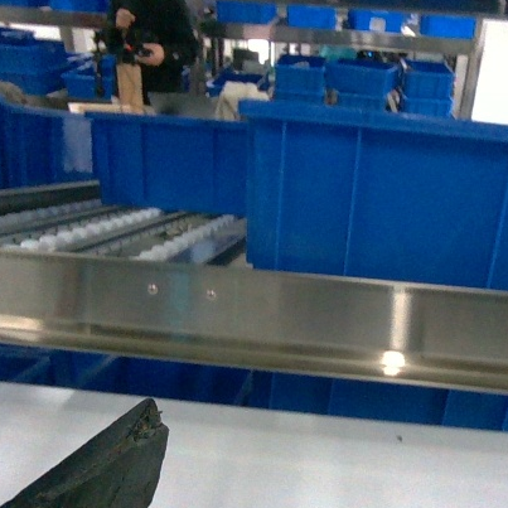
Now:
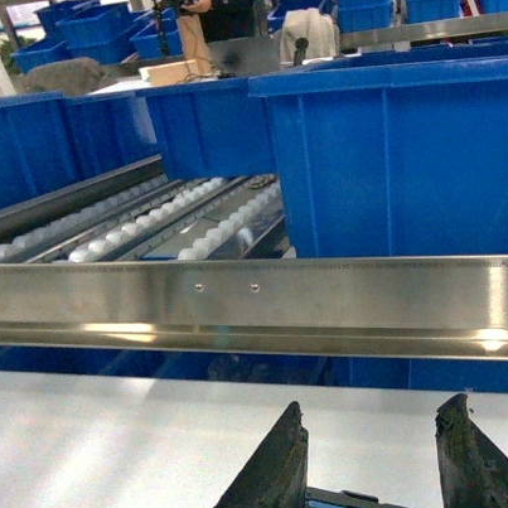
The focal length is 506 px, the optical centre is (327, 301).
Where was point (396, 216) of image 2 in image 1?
[354, 243]
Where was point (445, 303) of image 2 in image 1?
[390, 327]
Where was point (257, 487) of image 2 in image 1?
on the gripper
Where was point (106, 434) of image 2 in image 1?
[10, 440]
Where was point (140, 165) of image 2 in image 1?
[74, 186]
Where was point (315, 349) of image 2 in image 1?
[261, 363]
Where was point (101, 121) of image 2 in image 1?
[38, 136]
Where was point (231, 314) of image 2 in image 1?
[181, 320]
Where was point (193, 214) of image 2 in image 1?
[129, 237]
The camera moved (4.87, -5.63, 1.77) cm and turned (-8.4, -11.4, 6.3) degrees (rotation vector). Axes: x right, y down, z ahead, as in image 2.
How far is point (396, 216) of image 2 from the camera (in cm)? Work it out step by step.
Match in image 1: (354, 243)
Lens distortion: small
Corrected for the turn = (354, 243) rotated by (8.4, 11.4, -6.3) degrees = (448, 154)
Shift in y = 154 − 216 = -62 px
Pixels from centre = 154 − 301 = -147 px
Depth = (focal length × move down − pixels from centre × move ahead) ÷ shift = (506 × (-5.63) − (-147) × 1.77) ÷ (-62) = (-2848.78 − (-260.19)) ÷ (-62) = -2588.59 ÷ (-62) = 41.8 cm
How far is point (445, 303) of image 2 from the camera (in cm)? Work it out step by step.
Match in image 1: (390, 327)
Lens distortion: small
Corrected for the turn = (390, 327) rotated by (8.4, 11.4, -6.3) degrees = (495, 239)
Shift in y = 239 − 303 = -64 px
Pixels from centre = 239 − 301 = -62 px
Depth = (focal length × move down − pixels from centre × move ahead) ÷ shift = (506 × (-5.63) − (-62) × 1.77) ÷ (-64) = (-2848.78 − (-109.74)) ÷ (-64) = -2739.04 ÷ (-64) = 42.8 cm
